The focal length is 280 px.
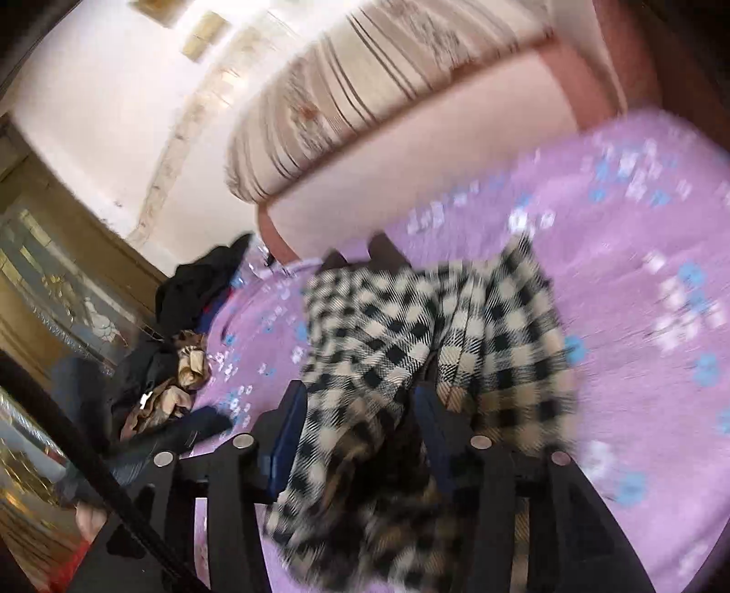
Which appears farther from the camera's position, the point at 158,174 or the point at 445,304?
the point at 158,174

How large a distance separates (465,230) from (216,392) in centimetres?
56.1

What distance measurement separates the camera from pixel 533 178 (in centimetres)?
28.3

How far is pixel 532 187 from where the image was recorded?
27.6 cm

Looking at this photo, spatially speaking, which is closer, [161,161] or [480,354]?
[480,354]

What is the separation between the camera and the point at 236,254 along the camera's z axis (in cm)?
87.8

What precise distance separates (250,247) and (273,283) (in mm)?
252

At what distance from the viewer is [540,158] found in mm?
297

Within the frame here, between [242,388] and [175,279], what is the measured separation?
0.60 metres

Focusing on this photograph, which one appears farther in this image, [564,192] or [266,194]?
[266,194]

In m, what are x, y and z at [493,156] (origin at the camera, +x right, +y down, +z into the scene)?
(0.210, -0.249, 0.356)

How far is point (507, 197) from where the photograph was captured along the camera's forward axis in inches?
11.84

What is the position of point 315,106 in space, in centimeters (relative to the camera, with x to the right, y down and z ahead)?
(-8.0, -36.6, 39.1)

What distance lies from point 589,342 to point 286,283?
59.1cm

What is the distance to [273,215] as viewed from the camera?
58.1 centimetres

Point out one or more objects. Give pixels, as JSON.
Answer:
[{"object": "garment", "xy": [410, 329]}]

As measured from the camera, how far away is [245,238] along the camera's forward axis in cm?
93.3

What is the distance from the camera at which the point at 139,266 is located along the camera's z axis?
1.06 m
